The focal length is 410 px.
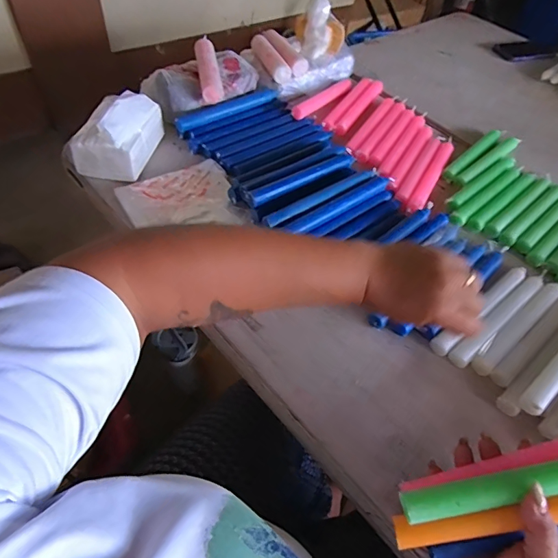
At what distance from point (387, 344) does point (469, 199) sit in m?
0.298

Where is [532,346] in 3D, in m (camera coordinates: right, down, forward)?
(0.302, 0.080, 0.487)

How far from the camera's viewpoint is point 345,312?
0.507 meters

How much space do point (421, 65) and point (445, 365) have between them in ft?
2.582

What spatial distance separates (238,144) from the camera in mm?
671

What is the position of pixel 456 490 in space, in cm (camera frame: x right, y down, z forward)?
(13.9, 16.5, 32.0)

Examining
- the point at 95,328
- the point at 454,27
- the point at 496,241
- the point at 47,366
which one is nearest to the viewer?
the point at 47,366

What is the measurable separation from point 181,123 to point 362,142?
30.6 cm

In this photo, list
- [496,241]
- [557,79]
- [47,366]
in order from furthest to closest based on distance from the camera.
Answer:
[557,79] → [496,241] → [47,366]

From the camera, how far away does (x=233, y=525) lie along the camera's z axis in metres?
0.264

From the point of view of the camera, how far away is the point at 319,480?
0.524 metres

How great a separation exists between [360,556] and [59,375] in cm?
43.1

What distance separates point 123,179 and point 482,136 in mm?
640

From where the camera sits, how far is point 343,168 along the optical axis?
624mm

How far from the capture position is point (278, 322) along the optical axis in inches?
19.57

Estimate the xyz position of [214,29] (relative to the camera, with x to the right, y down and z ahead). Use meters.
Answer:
(-0.324, -1.259, 2.073)

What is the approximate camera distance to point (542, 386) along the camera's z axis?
434 mm

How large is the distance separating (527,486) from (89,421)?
31.7cm

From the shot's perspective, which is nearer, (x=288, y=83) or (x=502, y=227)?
(x=502, y=227)

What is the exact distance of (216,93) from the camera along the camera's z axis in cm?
66.2

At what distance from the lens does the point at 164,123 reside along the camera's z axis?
2.259 feet

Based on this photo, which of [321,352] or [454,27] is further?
[454,27]

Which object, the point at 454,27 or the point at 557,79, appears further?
the point at 454,27
